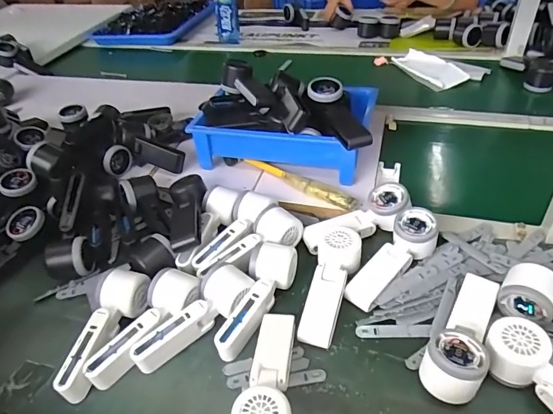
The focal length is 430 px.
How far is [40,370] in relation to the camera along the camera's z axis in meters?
0.521

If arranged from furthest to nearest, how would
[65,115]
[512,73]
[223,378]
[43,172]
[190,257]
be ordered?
[512,73], [65,115], [43,172], [190,257], [223,378]

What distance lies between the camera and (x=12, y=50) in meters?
1.275

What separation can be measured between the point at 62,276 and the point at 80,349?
0.550 feet

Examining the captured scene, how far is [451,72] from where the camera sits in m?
1.072

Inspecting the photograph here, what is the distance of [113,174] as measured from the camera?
0.783 m

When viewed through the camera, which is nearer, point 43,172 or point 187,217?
point 187,217

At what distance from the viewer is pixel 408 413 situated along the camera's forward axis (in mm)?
453

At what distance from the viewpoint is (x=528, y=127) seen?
0.881 m

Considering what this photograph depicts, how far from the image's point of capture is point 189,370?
508 mm

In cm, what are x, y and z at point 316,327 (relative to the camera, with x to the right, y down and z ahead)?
(4.8, 14.7, 52.1)

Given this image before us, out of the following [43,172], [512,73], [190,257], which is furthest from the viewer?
[512,73]

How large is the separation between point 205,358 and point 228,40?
3.746 ft

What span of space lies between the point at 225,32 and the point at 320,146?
838 millimetres

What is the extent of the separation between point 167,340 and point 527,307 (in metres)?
0.423

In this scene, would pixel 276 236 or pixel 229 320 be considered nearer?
pixel 229 320

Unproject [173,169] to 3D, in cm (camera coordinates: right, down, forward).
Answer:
(-19.3, -7.0, 79.0)

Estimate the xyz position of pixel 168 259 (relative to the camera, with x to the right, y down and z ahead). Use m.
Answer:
(-0.154, 0.075, 0.602)

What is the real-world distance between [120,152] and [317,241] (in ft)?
1.379

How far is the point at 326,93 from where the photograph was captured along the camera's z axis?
0.719 metres

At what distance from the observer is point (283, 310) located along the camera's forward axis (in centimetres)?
57.5

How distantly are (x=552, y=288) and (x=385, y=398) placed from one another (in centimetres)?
22.9

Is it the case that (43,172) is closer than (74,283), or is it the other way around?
(74,283)
